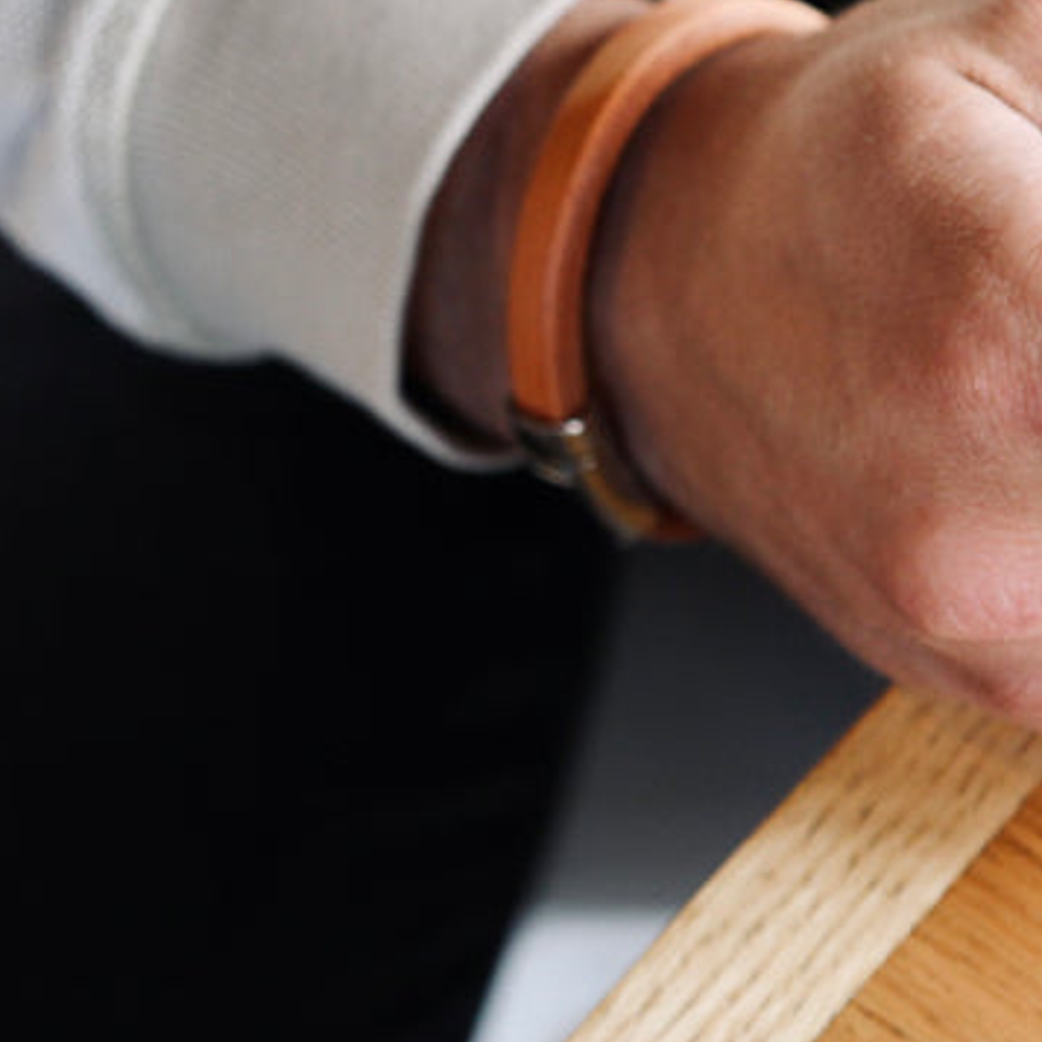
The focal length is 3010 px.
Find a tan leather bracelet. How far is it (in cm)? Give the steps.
Location: (575, 238)
Opposite edges: (548, 478), (660, 4)
Apparent size = √((660 − 548)² + (478 − 4)²) = 487 px
Actual size ≈ 7.1 cm
Distance from the camera = focal length × actual size ÷ apparent size = 3010 × 7.1 ÷ 487 = 43.9 cm
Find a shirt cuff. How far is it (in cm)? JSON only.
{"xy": [343, 74], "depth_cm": 44.1}
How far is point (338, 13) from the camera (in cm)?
44.2
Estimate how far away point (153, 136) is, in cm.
45.6
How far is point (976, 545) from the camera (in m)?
0.38
